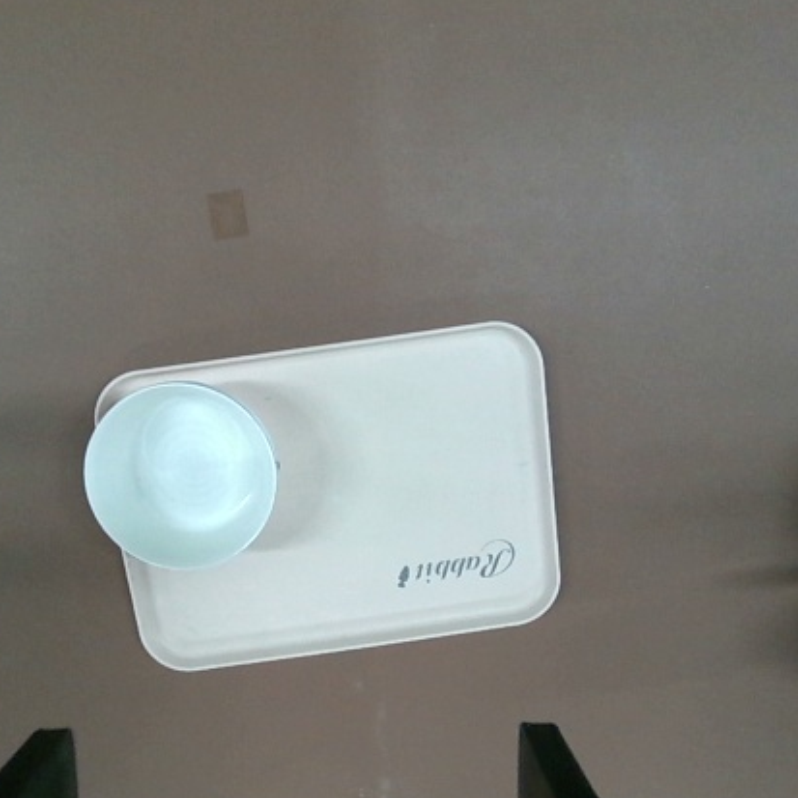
- L/R of the tray at [420, 507] w.r.t. gripper: right
- lateral move to align with the bowl at [178, 476] (centimetres): left by 10.5
- fingertips to the bowl at [178, 476] along approach axis (centimetres): 34.7
- camera depth of the tray at [420, 507] (centimetres): 53.5
